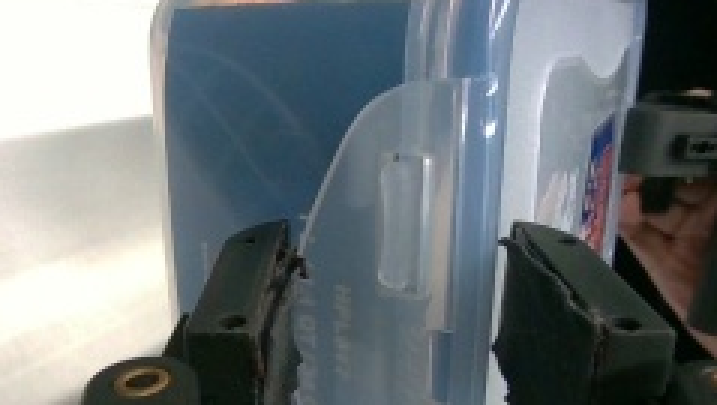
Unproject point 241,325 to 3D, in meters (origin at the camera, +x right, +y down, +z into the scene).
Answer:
(-0.015, 0.016, 0.083)

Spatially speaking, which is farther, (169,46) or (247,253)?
(169,46)

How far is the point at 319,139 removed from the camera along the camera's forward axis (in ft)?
0.467

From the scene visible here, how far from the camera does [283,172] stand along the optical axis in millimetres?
154

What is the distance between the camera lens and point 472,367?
12.1 centimetres

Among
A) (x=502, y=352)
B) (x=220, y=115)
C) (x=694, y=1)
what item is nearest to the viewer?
(x=502, y=352)

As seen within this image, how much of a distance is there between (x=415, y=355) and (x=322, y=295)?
29mm

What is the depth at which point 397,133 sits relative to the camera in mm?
117

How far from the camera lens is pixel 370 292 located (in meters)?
0.134

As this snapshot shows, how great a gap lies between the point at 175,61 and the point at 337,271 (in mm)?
70

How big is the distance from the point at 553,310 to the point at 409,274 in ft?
0.126

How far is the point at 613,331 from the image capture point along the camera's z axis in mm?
76

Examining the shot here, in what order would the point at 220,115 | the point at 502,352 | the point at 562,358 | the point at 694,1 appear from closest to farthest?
the point at 562,358
the point at 502,352
the point at 220,115
the point at 694,1

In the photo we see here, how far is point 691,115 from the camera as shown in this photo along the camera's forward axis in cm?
24.2

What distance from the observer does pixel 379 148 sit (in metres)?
0.122

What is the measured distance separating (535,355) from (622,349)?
20mm

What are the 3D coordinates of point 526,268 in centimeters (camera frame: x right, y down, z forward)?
(2.6, 1.0, 10.0)

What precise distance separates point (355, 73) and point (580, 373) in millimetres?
73

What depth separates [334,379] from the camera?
15.1cm

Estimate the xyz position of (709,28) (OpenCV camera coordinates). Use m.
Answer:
(0.536, -0.264, 1.031)

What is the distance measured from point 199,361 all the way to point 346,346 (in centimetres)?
6.9

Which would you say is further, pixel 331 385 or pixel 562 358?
pixel 331 385
